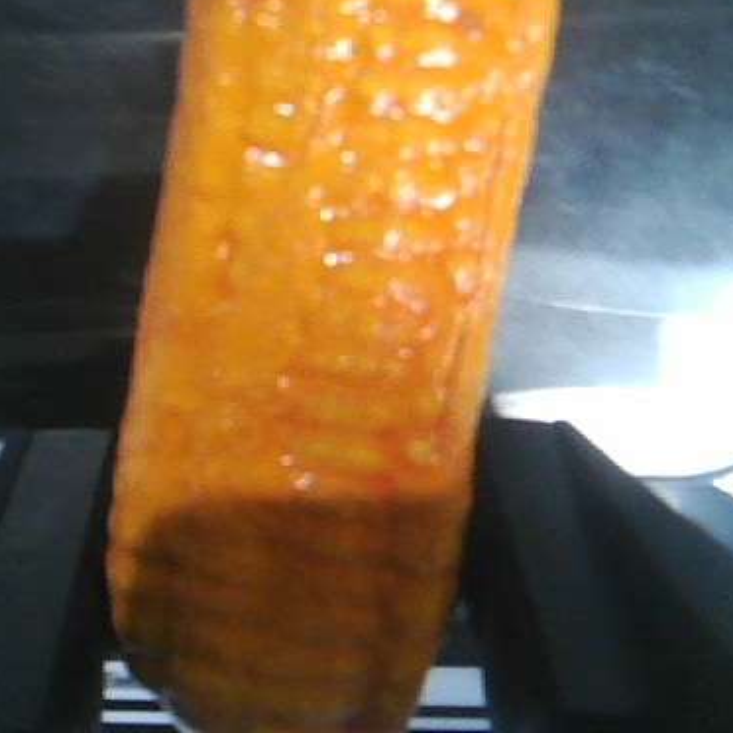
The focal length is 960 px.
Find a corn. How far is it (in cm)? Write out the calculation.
Location: (372, 16)
Edges: (158, 226), (500, 277)
Size in pixels = sqrt((500 - 158)^2 + (277 - 226)^2) = 346 px
True size ≈ 3.5 cm
Distance from the camera = focal length * true size / size in pixels = 960 * 3.5 / 346 = 9.7 cm
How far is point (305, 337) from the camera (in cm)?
9.4
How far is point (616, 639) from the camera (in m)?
0.085
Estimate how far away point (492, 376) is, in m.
0.144
